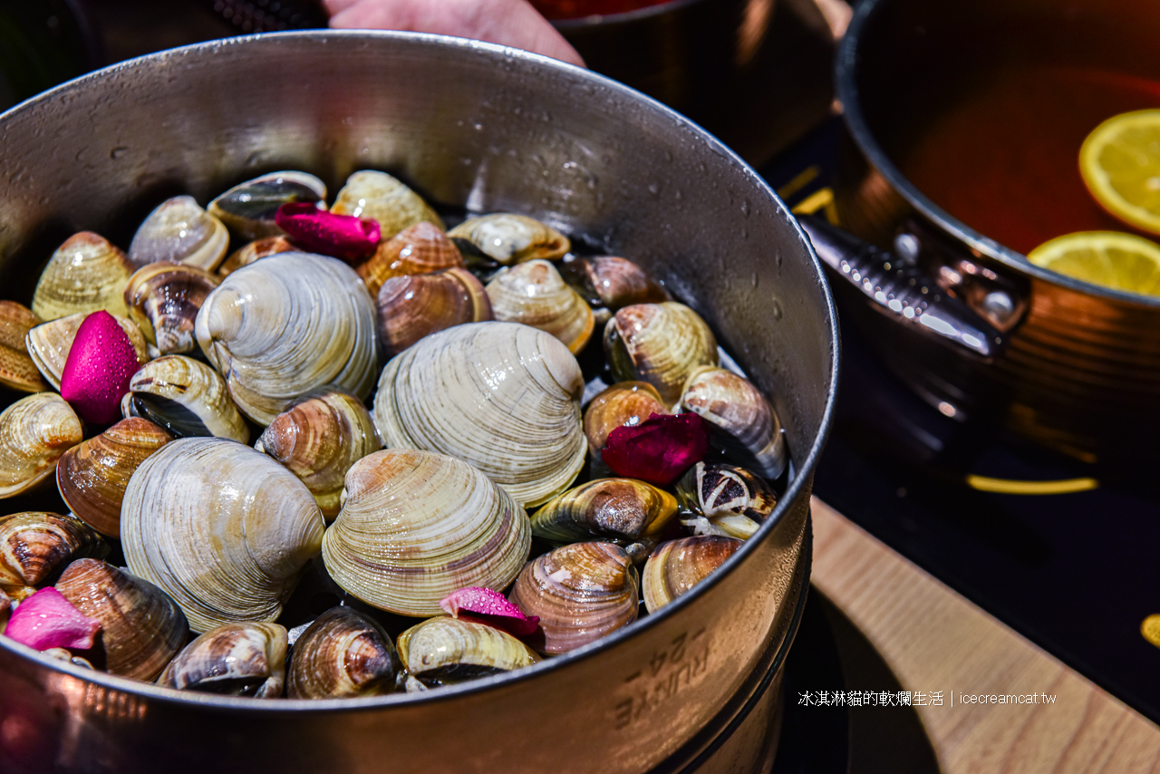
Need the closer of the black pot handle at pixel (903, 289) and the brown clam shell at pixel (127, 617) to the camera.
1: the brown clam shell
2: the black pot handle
1

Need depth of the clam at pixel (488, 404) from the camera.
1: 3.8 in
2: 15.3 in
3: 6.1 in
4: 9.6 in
2

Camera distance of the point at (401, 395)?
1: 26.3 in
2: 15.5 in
2

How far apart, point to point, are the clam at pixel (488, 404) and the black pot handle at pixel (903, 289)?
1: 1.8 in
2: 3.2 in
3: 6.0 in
3

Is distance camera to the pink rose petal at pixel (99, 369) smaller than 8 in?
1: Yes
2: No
2

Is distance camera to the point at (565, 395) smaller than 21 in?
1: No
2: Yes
2

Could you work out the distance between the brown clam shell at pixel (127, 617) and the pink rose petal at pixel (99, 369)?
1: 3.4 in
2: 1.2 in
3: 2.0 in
1

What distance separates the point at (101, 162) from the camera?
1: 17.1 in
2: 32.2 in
1

